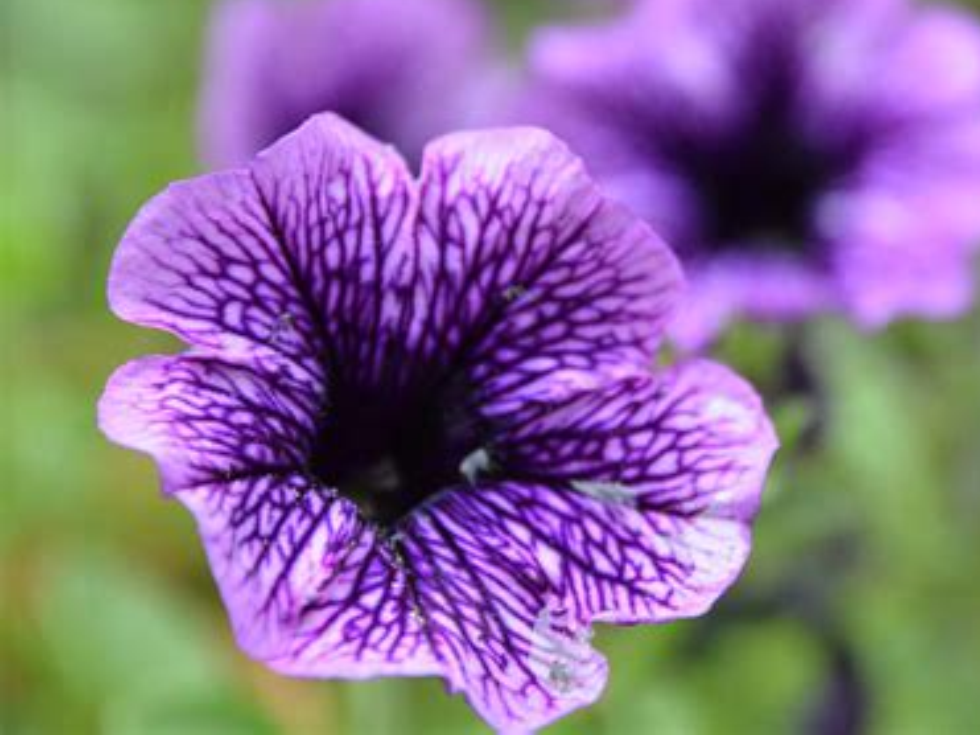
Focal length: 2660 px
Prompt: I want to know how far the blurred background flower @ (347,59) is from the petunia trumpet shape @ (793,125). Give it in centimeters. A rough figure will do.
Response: 8 cm

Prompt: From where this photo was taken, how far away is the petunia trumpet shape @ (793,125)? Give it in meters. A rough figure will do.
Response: The camera is 0.35 m from the petunia trumpet shape @ (793,125).

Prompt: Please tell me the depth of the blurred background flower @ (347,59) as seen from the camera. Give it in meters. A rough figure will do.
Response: Roughly 0.39 m from the viewpoint.

